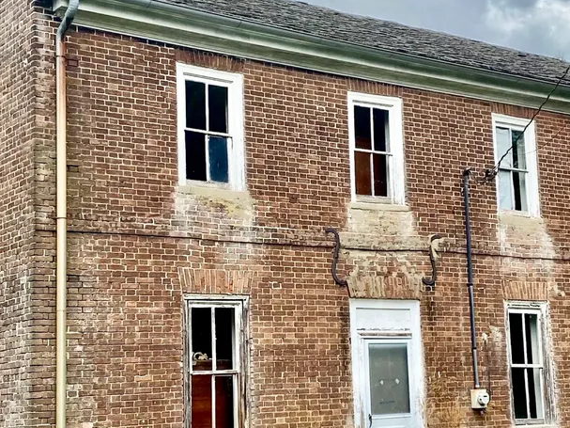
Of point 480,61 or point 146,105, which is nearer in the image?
point 146,105

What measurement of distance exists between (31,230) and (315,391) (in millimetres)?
3834

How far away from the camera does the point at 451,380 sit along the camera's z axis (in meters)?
12.3

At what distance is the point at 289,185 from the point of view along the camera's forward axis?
1180 centimetres

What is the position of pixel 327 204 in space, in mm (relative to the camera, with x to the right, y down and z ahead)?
(551, -119, 12027)

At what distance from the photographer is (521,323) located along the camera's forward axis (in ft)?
43.3

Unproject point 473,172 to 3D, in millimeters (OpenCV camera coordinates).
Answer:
(2712, -595, 13253)

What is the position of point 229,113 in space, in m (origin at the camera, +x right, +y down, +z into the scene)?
(-0.67, -1.23, 11.65)

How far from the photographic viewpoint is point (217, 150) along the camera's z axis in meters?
11.5

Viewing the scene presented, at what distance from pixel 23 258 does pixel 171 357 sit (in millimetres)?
1929

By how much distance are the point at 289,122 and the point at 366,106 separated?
1.34 meters

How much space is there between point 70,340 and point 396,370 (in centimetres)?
426

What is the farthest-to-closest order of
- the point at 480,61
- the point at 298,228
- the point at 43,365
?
the point at 480,61, the point at 298,228, the point at 43,365

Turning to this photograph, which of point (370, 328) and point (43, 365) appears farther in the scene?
point (370, 328)

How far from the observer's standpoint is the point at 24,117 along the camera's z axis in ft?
34.8

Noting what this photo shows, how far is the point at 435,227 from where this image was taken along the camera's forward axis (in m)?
12.8

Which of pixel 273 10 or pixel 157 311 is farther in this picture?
pixel 273 10

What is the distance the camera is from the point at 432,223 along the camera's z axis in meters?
12.7

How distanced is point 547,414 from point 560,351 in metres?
0.94

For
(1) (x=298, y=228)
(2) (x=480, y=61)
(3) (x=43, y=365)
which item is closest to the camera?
(3) (x=43, y=365)

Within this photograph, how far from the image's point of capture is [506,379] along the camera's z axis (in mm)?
12709

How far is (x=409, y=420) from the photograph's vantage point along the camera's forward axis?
11.9m

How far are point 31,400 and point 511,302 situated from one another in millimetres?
6771
